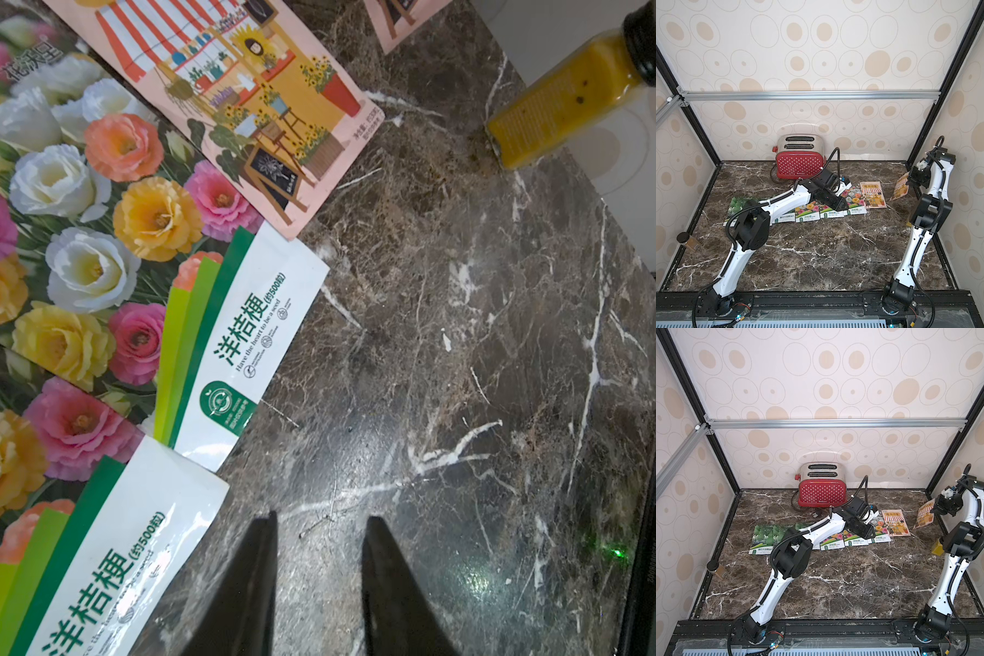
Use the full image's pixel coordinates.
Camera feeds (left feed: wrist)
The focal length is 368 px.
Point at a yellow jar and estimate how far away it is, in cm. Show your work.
Pixel: (563, 99)
Opposite edges: (567, 56), (605, 115)
Apparent size = √((605 - 567)² + (115 - 56)²) = 70 px
Physical size ≈ 4.2 cm
Depth = focal length × physical size / apparent size = 368 × 4.2 / 70 = 22.1 cm
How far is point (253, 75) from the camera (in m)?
0.20
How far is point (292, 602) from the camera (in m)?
0.17
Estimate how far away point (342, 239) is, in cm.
21.8
